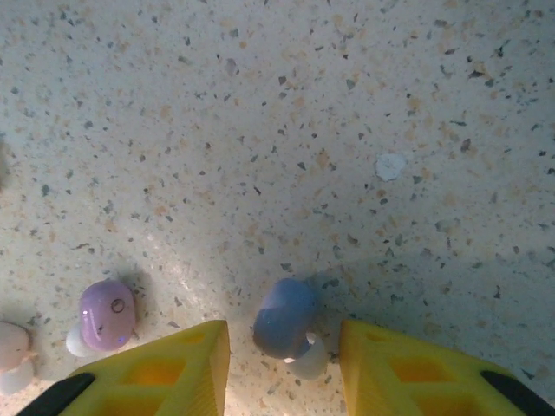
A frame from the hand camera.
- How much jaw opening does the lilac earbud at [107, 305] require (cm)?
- Something like 1.6 cm.
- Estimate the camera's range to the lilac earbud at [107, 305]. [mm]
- 100 mm.
